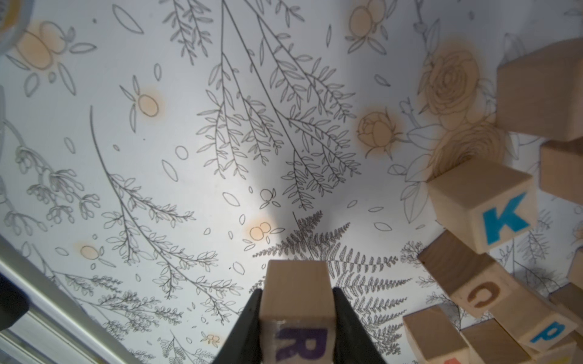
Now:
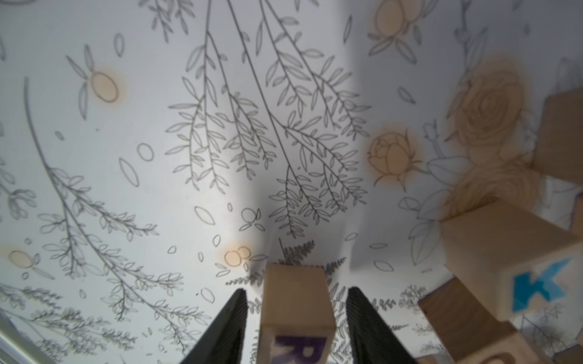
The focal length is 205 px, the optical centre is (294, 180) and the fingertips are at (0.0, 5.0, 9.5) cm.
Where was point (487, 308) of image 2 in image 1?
[469, 246]
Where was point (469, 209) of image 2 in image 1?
[449, 168]
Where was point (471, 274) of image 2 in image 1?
[453, 220]
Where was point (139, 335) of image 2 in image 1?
[185, 309]
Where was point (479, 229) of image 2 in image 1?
[455, 182]
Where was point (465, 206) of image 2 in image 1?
[445, 166]
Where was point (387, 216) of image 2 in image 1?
[380, 183]
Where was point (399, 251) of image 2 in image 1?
[394, 212]
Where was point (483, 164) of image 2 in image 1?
[454, 129]
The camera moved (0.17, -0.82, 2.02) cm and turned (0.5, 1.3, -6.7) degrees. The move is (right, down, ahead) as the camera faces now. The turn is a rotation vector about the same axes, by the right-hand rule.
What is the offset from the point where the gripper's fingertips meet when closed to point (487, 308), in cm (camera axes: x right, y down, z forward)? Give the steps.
Same point in image 1: (469, 246)
Lens distortion: small
Without the rotation = (469, 246) rotated by (-0.5, -1.3, 6.7) degrees = (453, 266)
Disparity in y = 266 − 308 = -42 px
Pixels from centre = 266 − 180 = 86 px
Depth = (focal length × move down − pixels from centre × move ahead) ÷ disparity = (205 × (-0.82) − 86 × 2.02) ÷ (-42) = (-168.1 − 173.72) ÷ (-42) = -341.82 ÷ (-42) = 8.1 cm
Right of the camera ≈ 7.7 cm
Down from the camera ≈ 4.8 cm
From the fingertips = (right, down, depth) − fingertips = (7.7, 4.8, 8.1) − (0.0, 5.0, 9.5) = (7.7, -0.2, -1.4) cm
Would closing now pinch that exact spot? no
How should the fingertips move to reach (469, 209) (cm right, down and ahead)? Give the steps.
Same point in image 1: (449, 168)
Lens distortion: small
Without the rotation = (449, 168) rotated by (-0.5, -1.3, 6.7) degrees = (442, 188)
Disparity in x = 442 − 469 = -27 px
Pixels from centre = 442 − 294 = 148 px
Depth = (focal length × move right − pixels from centre × move ahead) ÷ disparity = (205 × 0.17 − 148 × 2.02) ÷ (-27) = (34.85 − 298.96) ÷ (-27) = -264.11 ÷ (-27) = 9.8 cm
Right of the camera = (x − centre x) × depth ÷ focal length = (469 − 294) × 9.8 ÷ 205 = 8.4 cm
Down from the camera = (y − centre y) × depth ÷ focal length = (209 − 180) × 9.8 ÷ 205 = 1.4 cm
From the fingertips = (right, down, depth) − fingertips = (8.4, 1.4, 9.8) − (0.0, 5.0, 9.5) = (8.4, -3.6, 0.3) cm
Would closing now pinch that exact spot? no
